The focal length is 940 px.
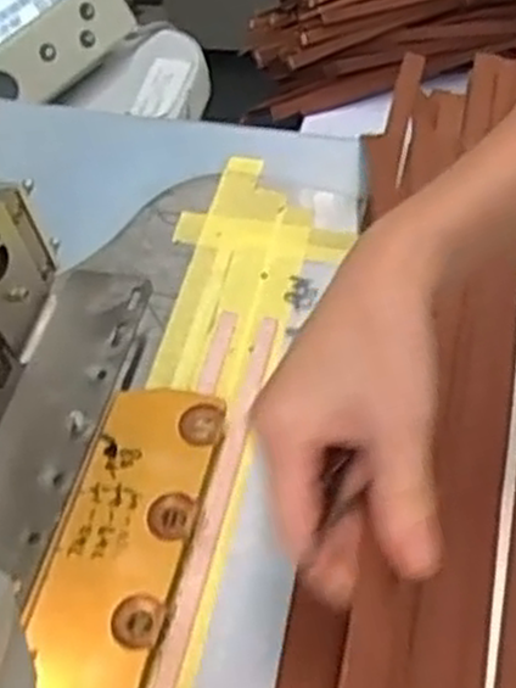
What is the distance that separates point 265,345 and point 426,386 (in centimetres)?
21.4

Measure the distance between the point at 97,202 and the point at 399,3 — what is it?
0.56 metres

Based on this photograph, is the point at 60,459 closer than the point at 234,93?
Yes

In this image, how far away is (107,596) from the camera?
465 mm

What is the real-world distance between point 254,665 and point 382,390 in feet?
0.58

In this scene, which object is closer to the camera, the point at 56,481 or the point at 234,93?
the point at 56,481

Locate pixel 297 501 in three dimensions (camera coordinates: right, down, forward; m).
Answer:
(0.015, 0.057, 0.359)

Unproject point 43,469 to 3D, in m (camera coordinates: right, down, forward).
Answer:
(-0.106, 0.060, 0.490)

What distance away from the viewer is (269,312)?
0.57 metres

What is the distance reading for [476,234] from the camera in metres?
0.37

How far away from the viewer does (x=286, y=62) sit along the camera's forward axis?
3.641 feet

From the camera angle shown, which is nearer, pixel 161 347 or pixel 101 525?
pixel 101 525

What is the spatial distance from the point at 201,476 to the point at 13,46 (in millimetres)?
479

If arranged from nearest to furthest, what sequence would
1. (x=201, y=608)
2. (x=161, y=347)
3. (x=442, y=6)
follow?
(x=201, y=608) < (x=161, y=347) < (x=442, y=6)

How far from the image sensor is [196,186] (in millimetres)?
622

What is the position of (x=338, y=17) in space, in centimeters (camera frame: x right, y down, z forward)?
(9.6, -39.0, 108.4)

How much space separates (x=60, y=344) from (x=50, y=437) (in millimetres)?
55

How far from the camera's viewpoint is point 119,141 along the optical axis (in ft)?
2.21

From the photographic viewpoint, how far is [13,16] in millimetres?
790

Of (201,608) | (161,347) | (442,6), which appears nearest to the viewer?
(201,608)

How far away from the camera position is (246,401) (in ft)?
1.76

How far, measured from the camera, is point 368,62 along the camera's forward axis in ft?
3.62

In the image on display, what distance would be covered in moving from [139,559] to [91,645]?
0.04m
